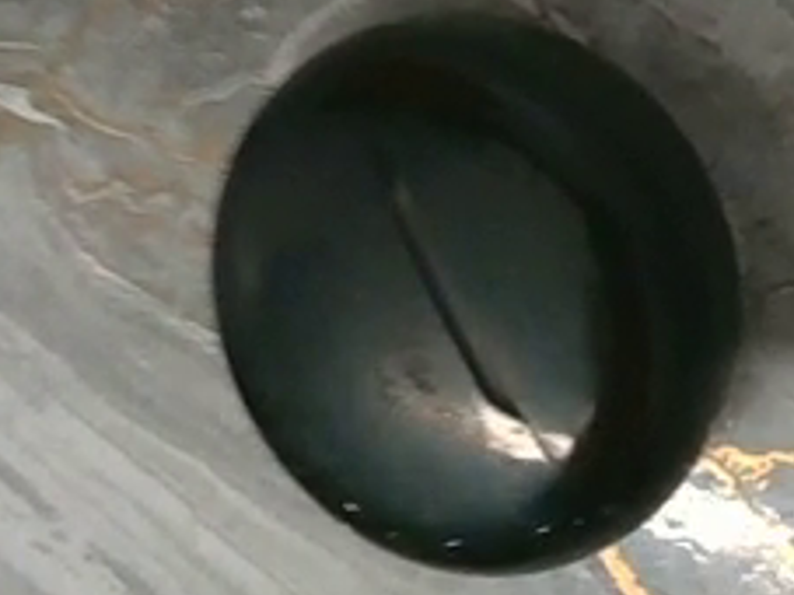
- Jaw opening for the black round disc at pixel 473,250 (centimeters)? Leave out the unit.
= 4.6
- How far away does the black round disc at pixel 473,250 sit from the point where this was shot (centimeters)? Leave out the unit.
= 10.9
